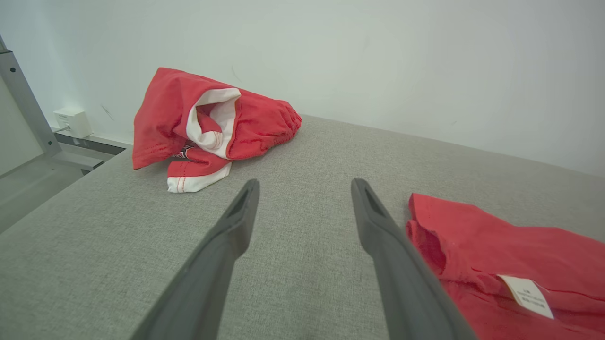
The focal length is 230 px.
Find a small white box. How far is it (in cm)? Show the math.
Position in the image: (70, 116)
Endpoints: (67, 107), (79, 138)
Span in the image = sqrt((79 - 67)^2 + (138 - 107)^2) = 33 px
Actual span ≈ 10.7 cm
Distance from the camera = focal length * actual span / span in the image = 230 * 10.7 / 33 = 74.6 cm
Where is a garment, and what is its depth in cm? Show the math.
Position in the image: (209, 123)
Endpoints: (196, 191), (228, 85)
Span in the image = sqrt((228 - 196)^2 + (191 - 85)^2) = 111 px
Actual span ≈ 12.0 cm
Distance from the camera = focal length * actual span / span in the image = 230 * 12.0 / 111 = 24.9 cm
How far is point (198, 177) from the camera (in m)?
0.239
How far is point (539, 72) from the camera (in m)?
0.480
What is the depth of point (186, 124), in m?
0.225
